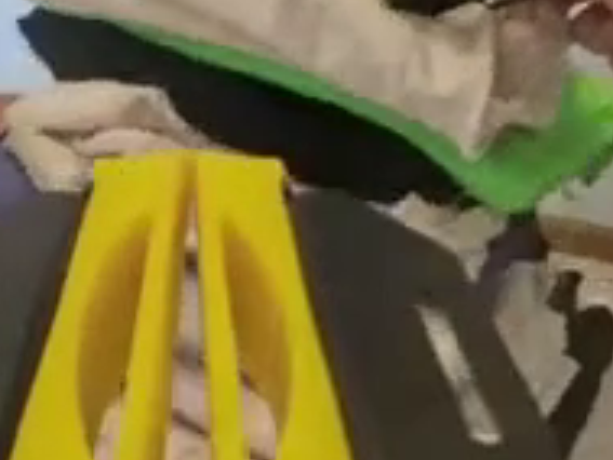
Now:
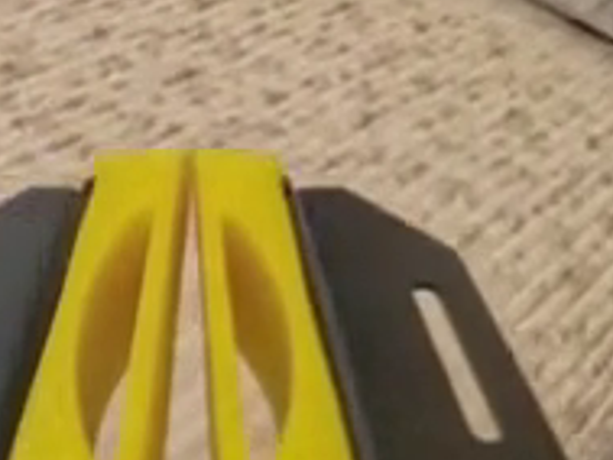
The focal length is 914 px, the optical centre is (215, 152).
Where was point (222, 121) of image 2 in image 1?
out of view
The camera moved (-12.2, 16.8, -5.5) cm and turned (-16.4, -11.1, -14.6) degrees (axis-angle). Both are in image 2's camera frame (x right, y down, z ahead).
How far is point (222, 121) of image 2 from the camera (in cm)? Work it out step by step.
Match in image 1: out of view, so can't triangulate
Estimated depth ~ 46.5 cm
